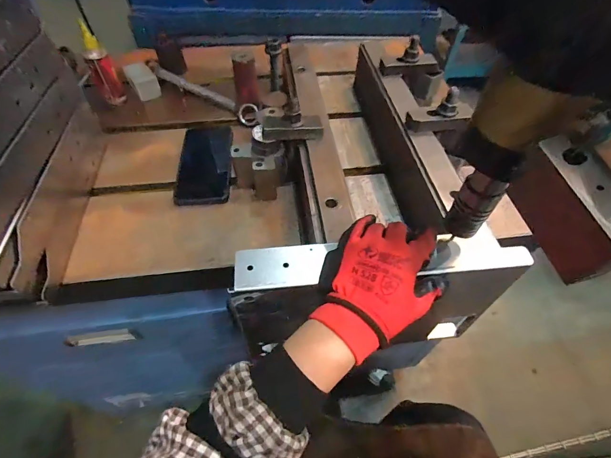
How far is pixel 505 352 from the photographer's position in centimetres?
107.9

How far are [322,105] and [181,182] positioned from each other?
0.237 m

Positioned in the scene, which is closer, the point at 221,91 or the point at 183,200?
the point at 183,200

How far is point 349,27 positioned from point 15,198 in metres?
1.007

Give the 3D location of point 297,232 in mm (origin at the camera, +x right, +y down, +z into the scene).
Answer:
(-11, 5, 457)

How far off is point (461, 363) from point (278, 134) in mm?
1023

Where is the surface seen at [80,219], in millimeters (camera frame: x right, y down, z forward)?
(-309, -13, 457)

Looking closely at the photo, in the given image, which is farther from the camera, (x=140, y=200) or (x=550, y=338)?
(x=550, y=338)

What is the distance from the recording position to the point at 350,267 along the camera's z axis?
29.5 centimetres

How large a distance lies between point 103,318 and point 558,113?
590 millimetres

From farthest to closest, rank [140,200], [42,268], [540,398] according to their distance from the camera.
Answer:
[540,398] → [140,200] → [42,268]

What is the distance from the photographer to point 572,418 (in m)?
0.984

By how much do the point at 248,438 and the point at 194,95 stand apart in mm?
601

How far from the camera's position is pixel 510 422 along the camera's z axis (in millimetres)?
1032

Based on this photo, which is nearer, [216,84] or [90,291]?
[90,291]

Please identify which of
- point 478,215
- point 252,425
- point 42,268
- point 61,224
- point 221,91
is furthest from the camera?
point 221,91

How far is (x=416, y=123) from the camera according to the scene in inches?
17.57

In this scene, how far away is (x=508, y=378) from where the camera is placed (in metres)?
1.062

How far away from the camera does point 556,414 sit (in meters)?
1.001

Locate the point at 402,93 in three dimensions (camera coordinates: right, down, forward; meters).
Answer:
(0.156, -0.217, 0.532)

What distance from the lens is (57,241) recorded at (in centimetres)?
40.6

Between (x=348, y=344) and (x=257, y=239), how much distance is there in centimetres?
22.3

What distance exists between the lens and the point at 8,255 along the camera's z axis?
0.331m
